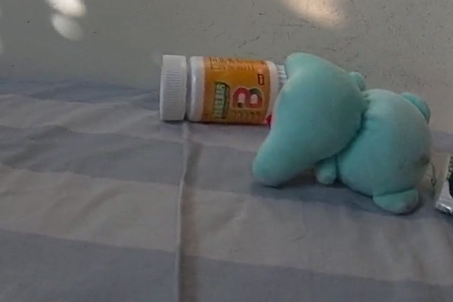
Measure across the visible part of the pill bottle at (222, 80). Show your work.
Actual span ≈ 5.0 cm
Endpoints: (221, 121), (224, 57)
Span in the image = √((224 - 221)² + (121 - 57)²) = 64 px
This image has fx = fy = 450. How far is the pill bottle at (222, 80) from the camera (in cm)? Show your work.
Distance = focal length × actual span / span in the image = 450 × 5.0 / 64 = 35.2 cm
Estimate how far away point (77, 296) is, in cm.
18.6
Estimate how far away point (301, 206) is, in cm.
25.8
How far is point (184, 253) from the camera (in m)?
0.216
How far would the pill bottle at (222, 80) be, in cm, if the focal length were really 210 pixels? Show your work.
Distance = focal length × actual span / span in the image = 210 × 5.0 / 64 = 16.4 cm
